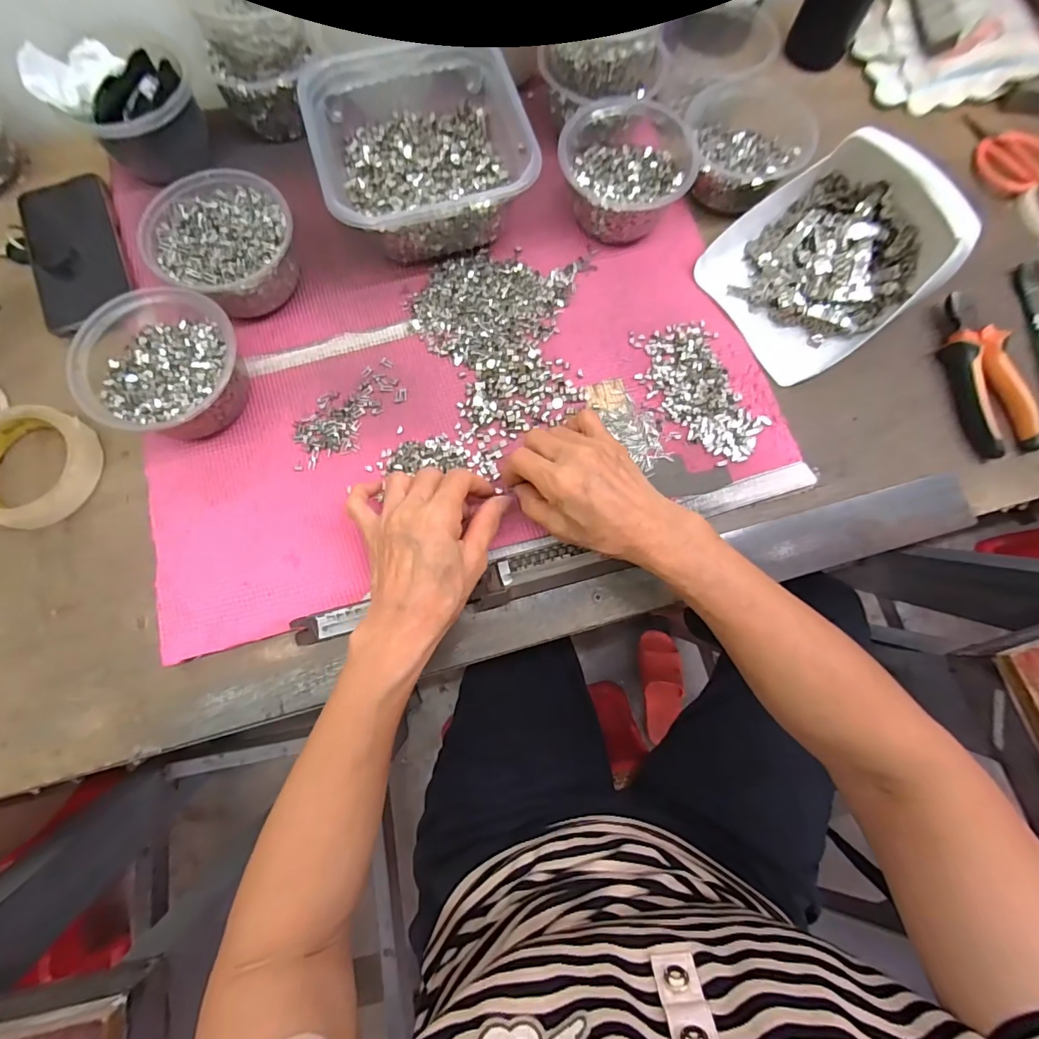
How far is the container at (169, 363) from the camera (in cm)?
37.6
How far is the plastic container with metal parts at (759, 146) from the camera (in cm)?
45.1
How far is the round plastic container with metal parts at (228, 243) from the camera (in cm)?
40.6
